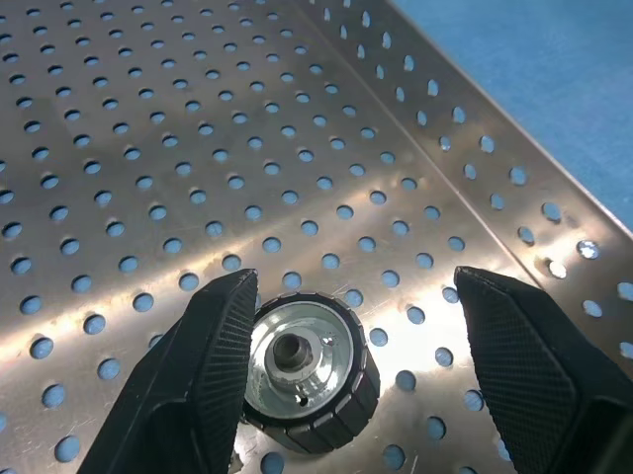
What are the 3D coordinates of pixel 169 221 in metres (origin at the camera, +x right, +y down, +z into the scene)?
(-0.055, -0.006, 0.153)

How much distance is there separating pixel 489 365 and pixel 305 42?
19.0 cm

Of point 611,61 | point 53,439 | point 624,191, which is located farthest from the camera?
point 611,61

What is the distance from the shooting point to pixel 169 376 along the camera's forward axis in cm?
6.4

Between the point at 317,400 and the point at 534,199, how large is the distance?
105 millimetres

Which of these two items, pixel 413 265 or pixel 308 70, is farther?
pixel 308 70

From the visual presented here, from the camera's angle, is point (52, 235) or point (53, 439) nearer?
point (53, 439)

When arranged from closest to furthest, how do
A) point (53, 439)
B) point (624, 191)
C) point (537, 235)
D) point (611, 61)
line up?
point (53, 439)
point (537, 235)
point (624, 191)
point (611, 61)

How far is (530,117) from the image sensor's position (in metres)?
0.19

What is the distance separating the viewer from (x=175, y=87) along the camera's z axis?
0.19 metres

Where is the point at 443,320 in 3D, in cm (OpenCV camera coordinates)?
(4.8, 3.0, 13.8)

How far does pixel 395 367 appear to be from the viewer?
129 millimetres

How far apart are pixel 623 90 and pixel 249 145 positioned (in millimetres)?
200

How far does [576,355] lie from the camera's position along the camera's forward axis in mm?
63

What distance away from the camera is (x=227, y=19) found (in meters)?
0.22

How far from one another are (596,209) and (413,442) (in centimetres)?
9.5

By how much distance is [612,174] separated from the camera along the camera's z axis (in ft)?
0.57

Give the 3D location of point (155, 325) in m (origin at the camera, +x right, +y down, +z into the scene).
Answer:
(-0.052, 0.030, 0.133)

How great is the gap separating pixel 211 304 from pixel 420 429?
0.267 feet

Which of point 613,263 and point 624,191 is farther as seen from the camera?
point 624,191

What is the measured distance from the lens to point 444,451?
0.12 meters

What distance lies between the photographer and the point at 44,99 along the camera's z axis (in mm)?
181

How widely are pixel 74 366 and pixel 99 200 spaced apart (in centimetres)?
6.6
